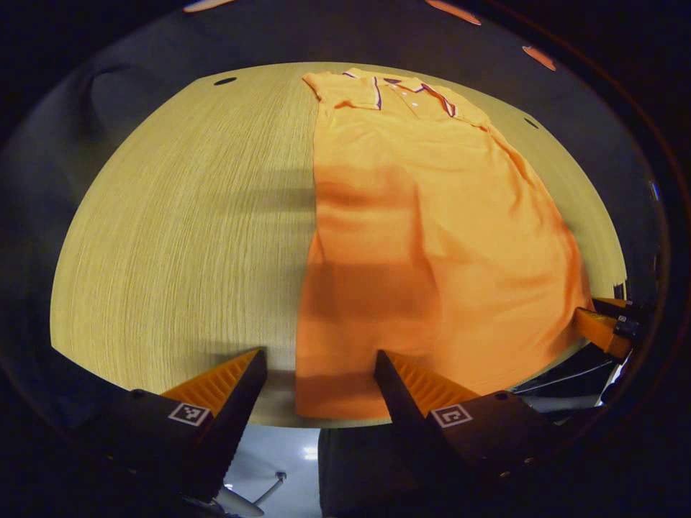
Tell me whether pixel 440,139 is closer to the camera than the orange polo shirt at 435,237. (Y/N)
N.
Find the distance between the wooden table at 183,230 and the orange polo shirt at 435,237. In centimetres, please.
21.7 cm.
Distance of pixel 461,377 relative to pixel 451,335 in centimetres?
4.1 cm.
